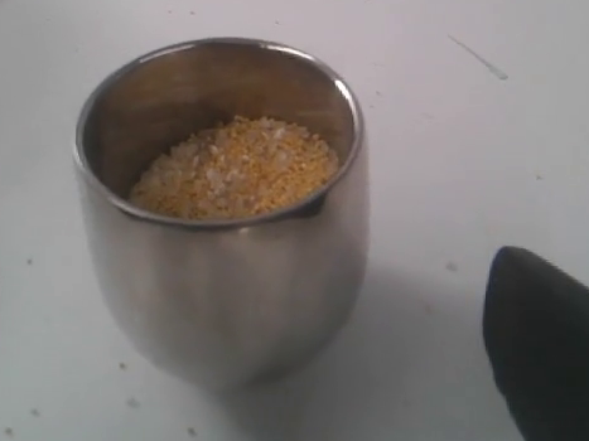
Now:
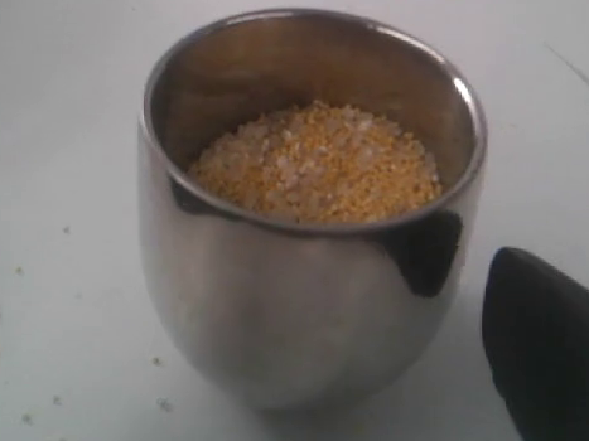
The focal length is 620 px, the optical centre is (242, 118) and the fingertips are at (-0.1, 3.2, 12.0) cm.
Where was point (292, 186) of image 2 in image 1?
[220, 193]
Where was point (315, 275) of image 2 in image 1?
[237, 261]
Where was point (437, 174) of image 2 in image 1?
[339, 166]
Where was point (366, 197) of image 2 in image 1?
[282, 194]
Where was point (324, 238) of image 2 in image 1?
[237, 229]
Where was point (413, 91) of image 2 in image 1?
[311, 97]
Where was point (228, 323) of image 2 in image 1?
[175, 317]
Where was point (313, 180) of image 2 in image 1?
[238, 186]
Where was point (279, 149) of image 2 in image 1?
[208, 162]
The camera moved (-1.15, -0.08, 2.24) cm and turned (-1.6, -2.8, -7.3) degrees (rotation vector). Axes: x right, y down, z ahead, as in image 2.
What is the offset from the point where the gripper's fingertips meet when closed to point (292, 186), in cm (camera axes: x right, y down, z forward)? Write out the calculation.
Same point in image 1: (220, 193)
Lens distortion: small
Without the rotation = (220, 193) rotated by (1.6, 2.8, 7.3) degrees = (242, 174)
Disparity in x = 242 - 292 = -50 px
Pixels from centre = 242 - 242 = 0 px
Depth = (focal length * move right - pixels from centre * move ahead) / disparity = (620 * (-1.15) - 0 * 2.24) / (-50) = (-713 - 0) / (-50) = -713 / (-50) = 14.3 cm
Right of the camera = (x - centre x) * depth / focal length = (292 - 242) * 14.3 / 620 = 1.2 cm
Down from the camera = (y - centre y) * depth / focal length = (186 - 118) * 14.3 / 620 = 1.6 cm
Offset = (right, down, depth) - fingertips = (1.2, 1.6, 14.3) - (-0.1, 3.2, 12.0) = (1.3, -1.6, 2.3) cm
Would the fingertips close on that exact spot? no
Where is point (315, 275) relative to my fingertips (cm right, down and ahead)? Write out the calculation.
Same point in image 1: (237, 261)
Lens distortion: small
Without the rotation = (237, 261) rotated by (1.6, 2.8, 7.3) degrees = (250, 243)
Disparity in x = 250 - 315 = -65 px
Pixels from centre = 250 - 242 = 8 px
Depth = (focal length * move right - pixels from centre * move ahead) / disparity = (620 * (-1.15) - 8 * 2.24) / (-65) = (-713 - 17.92) / (-65) = -730.92 / (-65) = 11.2 cm
Right of the camera = (x - centre x) * depth / focal length = (315 - 242) * 11.2 / 620 = 1.3 cm
Down from the camera = (y - centre y) * depth / focal length = (275 - 118) * 11.2 / 620 = 2.8 cm
Offset = (right, down, depth) - fingertips = (1.3, 2.8, 11.2) - (-0.1, 3.2, 12.0) = (1.4, -0.4, -0.8) cm
Would the fingertips close on that exact spot? yes
